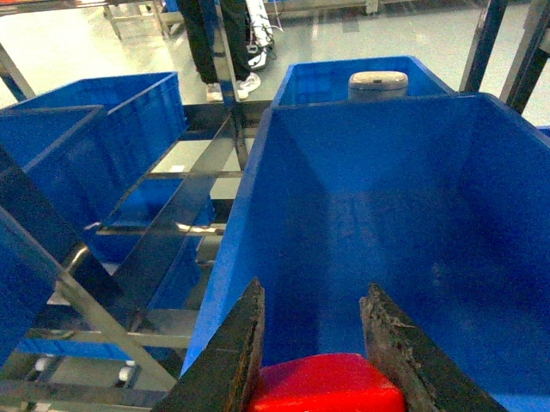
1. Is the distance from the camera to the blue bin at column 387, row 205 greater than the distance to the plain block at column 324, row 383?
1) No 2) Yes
2
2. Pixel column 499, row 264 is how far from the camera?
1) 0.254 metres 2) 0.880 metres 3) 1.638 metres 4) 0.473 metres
4
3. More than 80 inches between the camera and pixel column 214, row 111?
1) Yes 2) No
2
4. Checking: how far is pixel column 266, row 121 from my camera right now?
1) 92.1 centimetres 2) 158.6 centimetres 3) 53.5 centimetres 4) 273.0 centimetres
3
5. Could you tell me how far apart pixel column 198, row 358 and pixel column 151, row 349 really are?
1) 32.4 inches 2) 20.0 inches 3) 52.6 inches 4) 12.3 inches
2
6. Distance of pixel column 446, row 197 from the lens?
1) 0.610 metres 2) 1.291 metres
1
